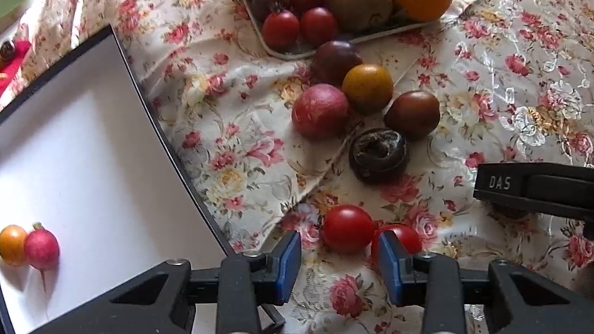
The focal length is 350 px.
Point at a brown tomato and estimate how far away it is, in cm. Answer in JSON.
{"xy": [411, 114], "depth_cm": 24.1}
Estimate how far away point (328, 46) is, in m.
0.265
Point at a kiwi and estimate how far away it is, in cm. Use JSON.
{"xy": [359, 1], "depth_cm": 27.4}
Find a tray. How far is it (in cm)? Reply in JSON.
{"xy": [297, 53], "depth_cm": 28.0}
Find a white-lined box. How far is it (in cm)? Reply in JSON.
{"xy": [84, 143], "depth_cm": 25.7}
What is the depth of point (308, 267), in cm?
21.5
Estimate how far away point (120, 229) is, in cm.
22.7
